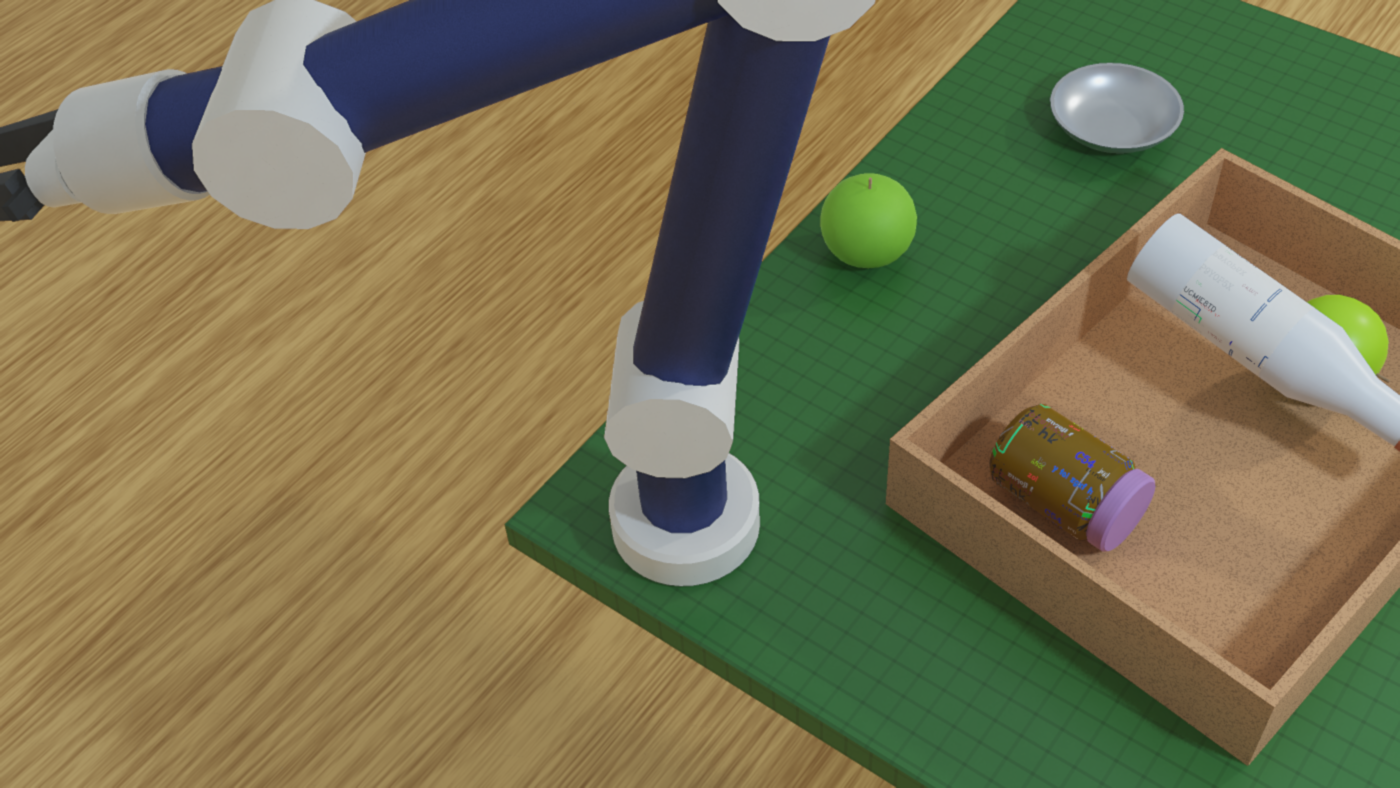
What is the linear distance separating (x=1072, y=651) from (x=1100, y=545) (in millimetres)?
75

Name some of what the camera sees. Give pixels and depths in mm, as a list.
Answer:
- bowl (1116, 107): 1430 mm

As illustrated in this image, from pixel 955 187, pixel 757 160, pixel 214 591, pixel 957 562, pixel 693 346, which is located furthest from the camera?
pixel 214 591

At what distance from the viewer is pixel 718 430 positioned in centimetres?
100.9

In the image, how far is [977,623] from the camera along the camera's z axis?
110.3 centimetres

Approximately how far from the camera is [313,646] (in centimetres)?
192.6

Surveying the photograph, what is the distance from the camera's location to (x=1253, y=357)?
1.13 metres

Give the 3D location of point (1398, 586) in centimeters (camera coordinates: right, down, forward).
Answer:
(47.2, 13.0, 110.0)

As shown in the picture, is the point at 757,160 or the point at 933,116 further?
the point at 933,116

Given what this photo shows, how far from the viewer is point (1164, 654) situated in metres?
1.02

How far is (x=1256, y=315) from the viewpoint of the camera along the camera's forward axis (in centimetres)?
112.0

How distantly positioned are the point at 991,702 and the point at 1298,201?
47.9 centimetres

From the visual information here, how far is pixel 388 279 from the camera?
2314mm

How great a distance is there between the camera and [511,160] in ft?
8.09

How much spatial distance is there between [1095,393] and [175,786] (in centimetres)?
115.0

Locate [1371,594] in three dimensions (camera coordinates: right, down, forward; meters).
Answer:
(0.420, 0.126, 1.018)

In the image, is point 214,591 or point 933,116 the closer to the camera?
point 933,116

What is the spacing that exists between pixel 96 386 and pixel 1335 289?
161.6cm
